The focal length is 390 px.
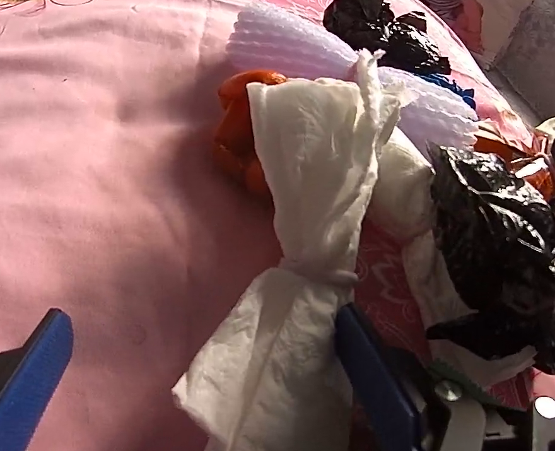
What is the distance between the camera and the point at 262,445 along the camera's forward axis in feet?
0.308

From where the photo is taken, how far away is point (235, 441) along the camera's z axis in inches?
3.62

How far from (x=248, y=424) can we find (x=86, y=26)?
0.229 metres

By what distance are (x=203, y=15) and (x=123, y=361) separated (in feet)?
0.760

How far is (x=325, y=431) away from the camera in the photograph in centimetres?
10.2

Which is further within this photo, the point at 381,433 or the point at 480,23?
the point at 480,23

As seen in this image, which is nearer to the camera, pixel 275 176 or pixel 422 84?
pixel 275 176

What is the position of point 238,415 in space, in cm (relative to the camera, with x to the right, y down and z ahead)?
(-0.9, 5.1, 9.5)

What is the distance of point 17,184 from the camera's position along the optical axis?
127 mm

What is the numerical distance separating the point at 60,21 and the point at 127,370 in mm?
210

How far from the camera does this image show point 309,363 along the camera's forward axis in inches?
4.17

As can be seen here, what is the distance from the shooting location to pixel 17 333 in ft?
0.322

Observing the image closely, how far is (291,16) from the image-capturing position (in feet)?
0.623

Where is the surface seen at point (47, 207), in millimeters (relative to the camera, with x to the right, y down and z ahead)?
(-85, -6, 127)

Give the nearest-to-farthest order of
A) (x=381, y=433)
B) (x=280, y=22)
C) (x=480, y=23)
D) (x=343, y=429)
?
(x=381, y=433)
(x=343, y=429)
(x=280, y=22)
(x=480, y=23)

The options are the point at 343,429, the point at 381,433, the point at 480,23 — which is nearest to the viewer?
the point at 381,433

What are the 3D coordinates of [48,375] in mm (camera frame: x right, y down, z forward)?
(-57, 40, 83)

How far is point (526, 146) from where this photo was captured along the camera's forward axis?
12.33 inches

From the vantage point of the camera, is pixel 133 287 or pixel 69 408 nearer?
pixel 69 408

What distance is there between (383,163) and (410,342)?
0.076m

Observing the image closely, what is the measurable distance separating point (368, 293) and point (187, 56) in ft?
0.532

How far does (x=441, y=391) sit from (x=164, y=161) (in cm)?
13.6

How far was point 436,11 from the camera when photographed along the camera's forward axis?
95.7 cm
